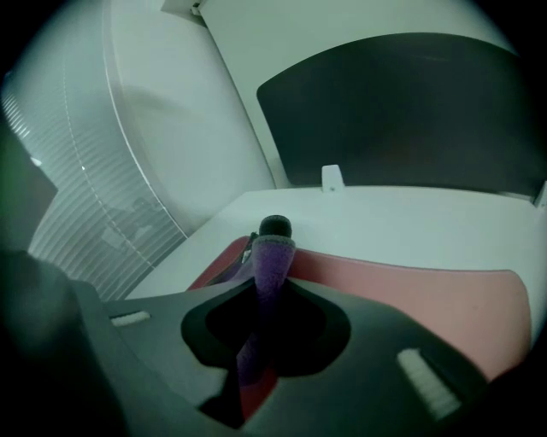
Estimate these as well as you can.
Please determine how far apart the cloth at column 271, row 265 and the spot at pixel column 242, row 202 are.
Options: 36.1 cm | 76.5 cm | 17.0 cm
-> 36.1 cm
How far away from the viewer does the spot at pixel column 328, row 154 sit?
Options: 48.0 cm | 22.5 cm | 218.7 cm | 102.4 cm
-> 22.5 cm
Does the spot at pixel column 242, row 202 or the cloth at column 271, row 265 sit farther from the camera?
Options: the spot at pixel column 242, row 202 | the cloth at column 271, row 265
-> the spot at pixel column 242, row 202
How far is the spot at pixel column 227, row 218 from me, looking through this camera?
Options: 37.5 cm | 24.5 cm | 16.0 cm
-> 37.5 cm
